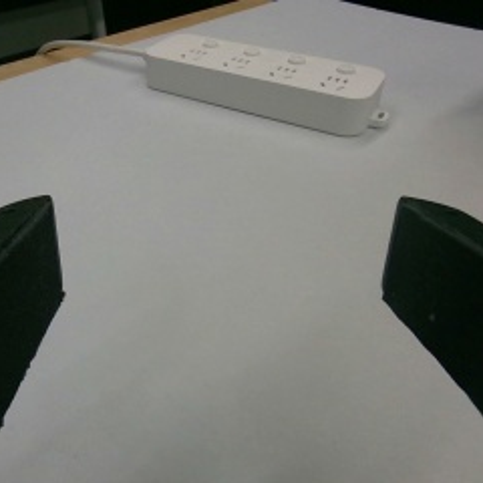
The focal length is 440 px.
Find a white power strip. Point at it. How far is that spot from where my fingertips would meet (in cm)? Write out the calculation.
Where the fingertips would meet: pixel (230, 249), depth: about 11.2 cm
White power strip: pixel (308, 91), depth: about 32.9 cm
Ahead = object depth - fingertip depth = 32.9 - 11.2 = 21.7 cm
Right of the fingertips: about 7.9 cm
Down from the fingertips: about -11.5 cm
Distance = sqrt(ahead^2 + right^2 + down^2) = sqrt(21.7^2 + 7.9^2 + (-11.5)^2) = 25.8 cm
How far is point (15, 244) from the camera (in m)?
0.083
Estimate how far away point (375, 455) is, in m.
0.162
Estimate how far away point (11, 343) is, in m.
0.082
